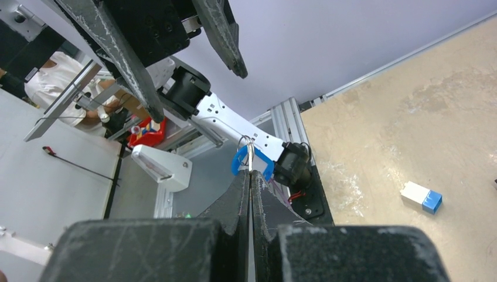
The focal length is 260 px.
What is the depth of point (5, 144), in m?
2.08
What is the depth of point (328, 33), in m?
0.67
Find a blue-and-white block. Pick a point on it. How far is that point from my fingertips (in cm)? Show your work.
Where the fingertips would meet: pixel (249, 189), depth ≈ 14.8 cm
Blue-and-white block: pixel (419, 197), depth ≈ 46.6 cm
Forward = object depth - fingertip depth = 46.6 - 14.8 = 31.8 cm
Right of the fingertips ≈ 31.1 cm
Down from the fingertips ≈ 7.1 cm
Distance = √(forward² + right² + down²) = √(31.8² + 31.1² + 7.1²) = 45.0 cm
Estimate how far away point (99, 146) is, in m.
2.87
